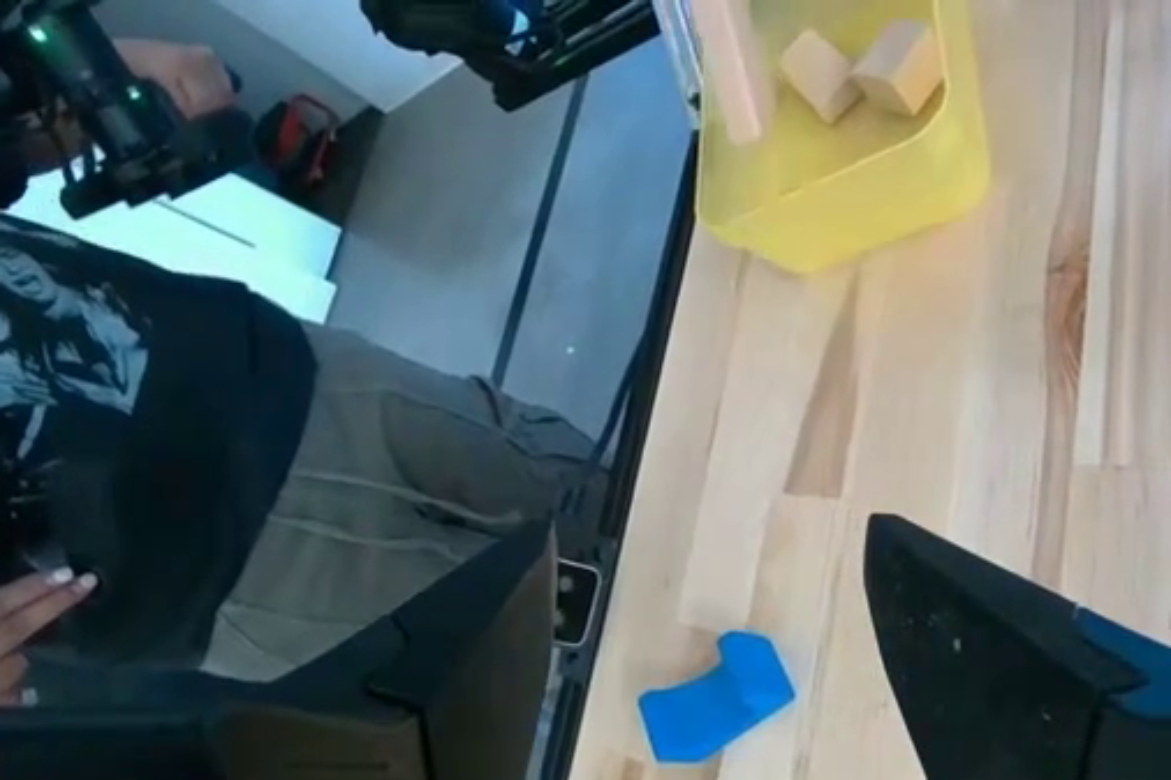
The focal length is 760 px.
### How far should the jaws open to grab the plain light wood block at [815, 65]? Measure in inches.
Approximately 1.2 in

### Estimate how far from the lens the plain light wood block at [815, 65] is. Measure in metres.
Approximately 0.406 m

